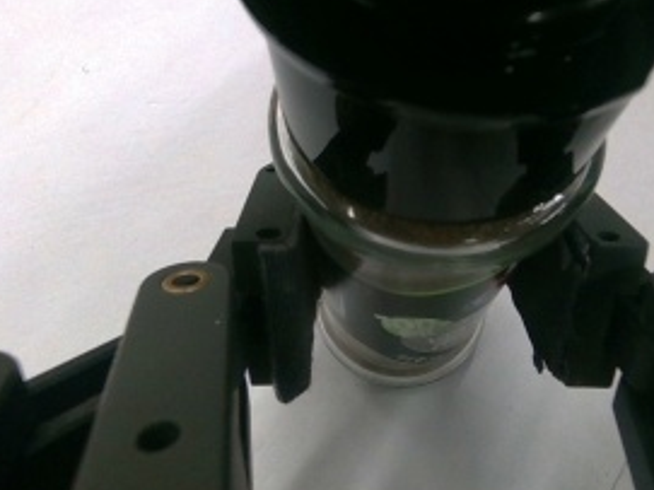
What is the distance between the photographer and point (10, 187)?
0.162 meters

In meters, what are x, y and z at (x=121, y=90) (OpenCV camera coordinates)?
(-0.065, -0.050, 0.176)

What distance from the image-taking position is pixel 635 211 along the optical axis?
0.143m

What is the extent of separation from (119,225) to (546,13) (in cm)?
14.2

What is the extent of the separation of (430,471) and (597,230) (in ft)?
0.257

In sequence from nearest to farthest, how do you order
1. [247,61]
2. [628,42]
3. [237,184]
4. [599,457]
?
[628,42], [599,457], [237,184], [247,61]

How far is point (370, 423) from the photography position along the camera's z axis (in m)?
0.124

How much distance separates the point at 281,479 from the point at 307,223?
0.078 meters

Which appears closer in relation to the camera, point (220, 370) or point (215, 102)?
point (220, 370)

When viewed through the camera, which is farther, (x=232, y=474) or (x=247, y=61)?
(x=247, y=61)

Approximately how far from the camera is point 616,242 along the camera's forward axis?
0.193ft

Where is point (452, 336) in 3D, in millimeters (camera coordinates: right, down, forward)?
(21, 15, 87)

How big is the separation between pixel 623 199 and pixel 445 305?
4.21 inches

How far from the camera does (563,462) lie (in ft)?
0.380

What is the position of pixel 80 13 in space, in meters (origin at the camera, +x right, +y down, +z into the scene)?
(-0.085, -0.081, 0.193)

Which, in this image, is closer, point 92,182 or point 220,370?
point 220,370

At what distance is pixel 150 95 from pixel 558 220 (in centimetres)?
15.2

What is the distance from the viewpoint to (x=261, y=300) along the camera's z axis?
6.1 centimetres

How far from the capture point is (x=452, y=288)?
0.206ft

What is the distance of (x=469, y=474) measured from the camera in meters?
0.117

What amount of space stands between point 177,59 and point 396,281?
0.148 metres

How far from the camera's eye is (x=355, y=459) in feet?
0.394

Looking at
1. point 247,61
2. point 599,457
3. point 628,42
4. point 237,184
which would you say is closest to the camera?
point 628,42
